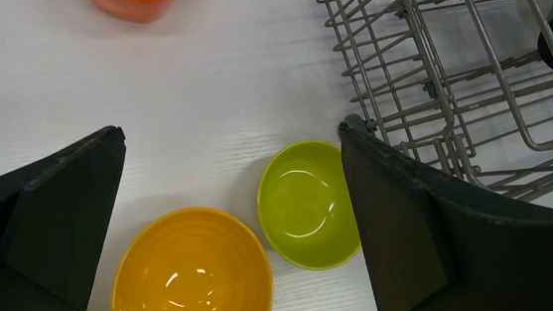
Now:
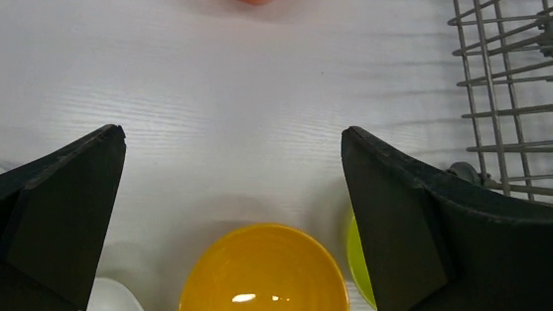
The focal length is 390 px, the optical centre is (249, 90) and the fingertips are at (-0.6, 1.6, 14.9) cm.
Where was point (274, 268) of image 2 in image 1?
[199, 251]
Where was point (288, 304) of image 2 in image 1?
[218, 283]
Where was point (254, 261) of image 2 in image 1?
[179, 248]
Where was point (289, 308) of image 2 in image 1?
[219, 286]
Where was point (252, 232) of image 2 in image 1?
[171, 218]
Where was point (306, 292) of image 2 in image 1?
[233, 269]
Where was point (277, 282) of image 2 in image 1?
[204, 263]
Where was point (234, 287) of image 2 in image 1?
[165, 275]
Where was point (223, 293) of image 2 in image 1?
[155, 283]
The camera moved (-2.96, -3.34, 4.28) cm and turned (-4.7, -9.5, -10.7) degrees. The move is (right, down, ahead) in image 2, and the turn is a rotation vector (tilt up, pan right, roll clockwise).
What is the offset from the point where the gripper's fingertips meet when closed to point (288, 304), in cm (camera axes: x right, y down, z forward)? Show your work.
In image 1: (218, 283)
Lens distortion: small
Corrected for the turn = (218, 283) rotated by (4.7, 9.5, 10.7) degrees = (251, 241)
Shift in y = 241 - 304 = -63 px
Pixels from centre = 241 - 90 = 151 px
Depth = (focal length × move down - pixels from centre × move ahead) / shift = (390 × (-3.34) - 151 × 4.28) / (-63) = (-1302.6 - 646.28) / (-63) = -1948.88 / (-63) = 30.9 cm
Right of the camera = (x - centre x) × depth / focal length = (288 - 249) × 30.9 / 390 = 3.1 cm
Down from the camera = (y - centre y) × depth / focal length = (304 - 90) × 30.9 / 390 = 17.0 cm
Offset = (right, down, depth) - fingertips = (3.1, 17.0, 30.9) - (-0.6, 1.6, 14.9) = (3.7, 15.4, 16.0) cm
Between the fingers? no
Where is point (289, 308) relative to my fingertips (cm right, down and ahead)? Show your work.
In image 1: (219, 286)
Lens distortion: small
Corrected for the turn = (219, 286) rotated by (4.7, 9.5, 10.7) degrees = (252, 244)
Shift in y = 244 - 308 = -64 px
Pixels from centre = 244 - 90 = 154 px
Depth = (focal length × move down - pixels from centre × move ahead) / shift = (390 × (-3.34) - 154 × 4.28) / (-64) = (-1302.6 - 659.12) / (-64) = -1961.72 / (-64) = 30.7 cm
Right of the camera = (x - centre x) × depth / focal length = (289 - 249) × 30.7 / 390 = 3.1 cm
Down from the camera = (y - centre y) × depth / focal length = (308 - 90) × 30.7 / 390 = 17.2 cm
Offset = (right, down, depth) - fingertips = (3.1, 17.2, 30.7) - (-0.6, 1.6, 14.9) = (3.7, 15.6, 15.8) cm
Between the fingers? no
